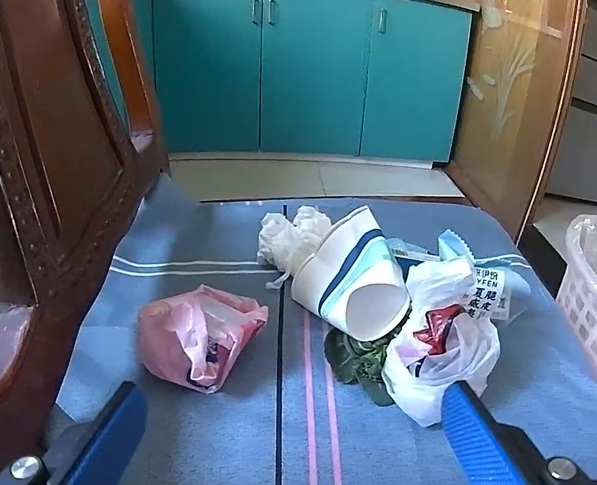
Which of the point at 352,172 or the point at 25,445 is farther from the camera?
the point at 352,172

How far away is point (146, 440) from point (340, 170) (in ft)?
4.946

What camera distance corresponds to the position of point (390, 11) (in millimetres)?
1344

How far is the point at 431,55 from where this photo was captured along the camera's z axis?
4.740 feet

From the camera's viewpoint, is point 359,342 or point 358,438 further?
point 359,342

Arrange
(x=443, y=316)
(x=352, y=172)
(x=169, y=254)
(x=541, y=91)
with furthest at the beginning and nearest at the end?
(x=352, y=172) → (x=541, y=91) → (x=169, y=254) → (x=443, y=316)

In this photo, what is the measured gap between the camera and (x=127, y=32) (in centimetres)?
34.7

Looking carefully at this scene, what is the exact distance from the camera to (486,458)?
0.076m

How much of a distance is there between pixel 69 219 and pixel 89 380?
0.377ft

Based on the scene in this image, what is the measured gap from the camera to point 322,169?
1.627m

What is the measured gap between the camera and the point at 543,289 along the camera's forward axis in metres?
0.345

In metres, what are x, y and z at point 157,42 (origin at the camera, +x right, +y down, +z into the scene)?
(-0.535, -0.780, 1.347)

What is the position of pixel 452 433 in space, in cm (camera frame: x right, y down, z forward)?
(4.3, 5.2, 9.7)

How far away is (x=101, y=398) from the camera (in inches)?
9.26

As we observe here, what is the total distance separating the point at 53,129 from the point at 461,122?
1.695 metres

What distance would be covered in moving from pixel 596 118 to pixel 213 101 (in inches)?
65.87

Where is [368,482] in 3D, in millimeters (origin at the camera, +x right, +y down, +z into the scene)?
(41, 137, 199)

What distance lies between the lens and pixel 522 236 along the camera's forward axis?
1.205 m

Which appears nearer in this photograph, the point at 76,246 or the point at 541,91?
the point at 76,246

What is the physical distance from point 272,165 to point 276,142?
0.320 feet

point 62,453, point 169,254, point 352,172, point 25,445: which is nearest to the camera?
point 62,453

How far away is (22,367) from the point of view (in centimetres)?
15.4

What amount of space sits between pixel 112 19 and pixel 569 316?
55.6 cm
